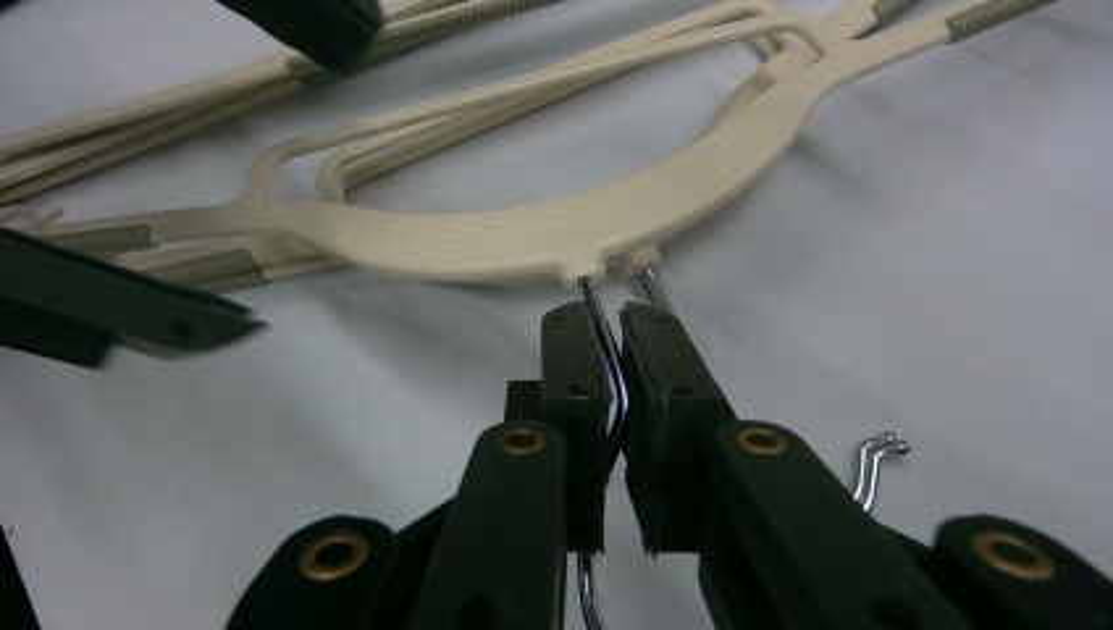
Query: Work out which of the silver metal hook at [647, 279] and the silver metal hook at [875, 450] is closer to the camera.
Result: The silver metal hook at [875, 450].
